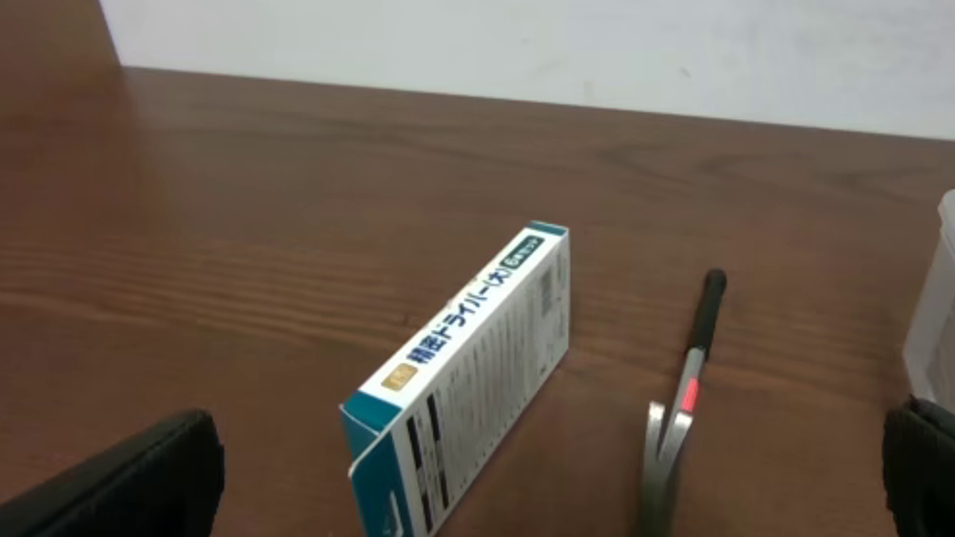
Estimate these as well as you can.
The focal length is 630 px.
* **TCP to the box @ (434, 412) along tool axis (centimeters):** 10.0
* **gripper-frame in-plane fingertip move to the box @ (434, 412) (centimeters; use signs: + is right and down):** [-4.9, 9.2]
